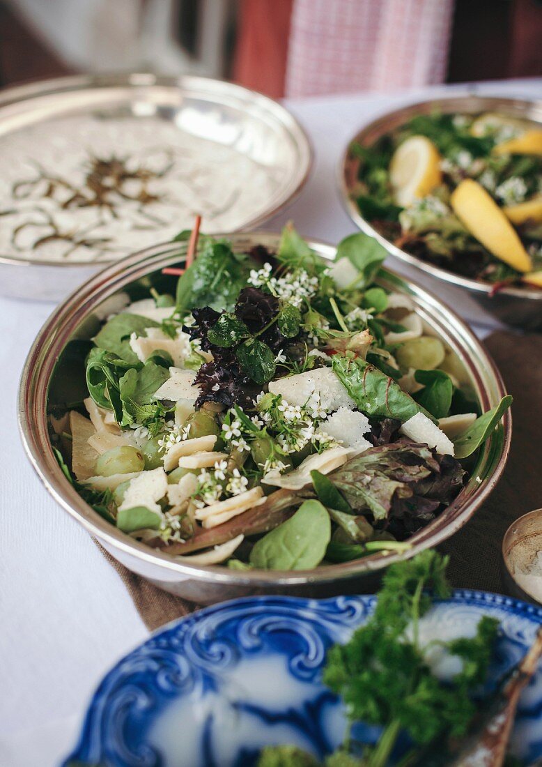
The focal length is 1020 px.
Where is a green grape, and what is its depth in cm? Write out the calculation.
Pixel: (421, 353)
Edges: (396, 358), (444, 350)
Size in the image = √((444 - 396)² + (358 - 350)²) = 49 px
Physical size ≈ 2.9 cm
Distance = focal length · physical size / size in the image = 1020 · 2.9 / 49 = 60.4 cm
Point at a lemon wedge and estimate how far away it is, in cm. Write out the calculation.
Pixel: (489, 224)
Edges: (458, 185), (527, 270)
Size in the image = √((527 - 458)² + (270 - 185)²) = 109 px
Physical size ≈ 7.6 cm
Distance = focal length · physical size / size in the image = 1020 · 7.6 / 109 = 71.1 cm
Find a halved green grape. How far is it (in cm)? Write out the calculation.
Pixel: (120, 461)
Edges: (96, 466), (143, 457)
Size in the image = √((143 - 96)² + (466 - 457)²) = 48 px
Physical size ≈ 2.4 cm
Distance = focal length · physical size / size in the image = 1020 · 2.4 / 48 = 51.0 cm
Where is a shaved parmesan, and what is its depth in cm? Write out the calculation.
Pixel: (307, 467)
Edges: (265, 484), (350, 452)
Size in the image = √((350 - 265)² + (484 - 452)²) = 91 px
Physical size ≈ 4.5 cm
Distance = focal length · physical size / size in the image = 1020 · 4.5 / 91 = 50.4 cm
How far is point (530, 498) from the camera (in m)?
0.572
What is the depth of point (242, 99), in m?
0.850
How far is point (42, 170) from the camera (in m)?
0.795
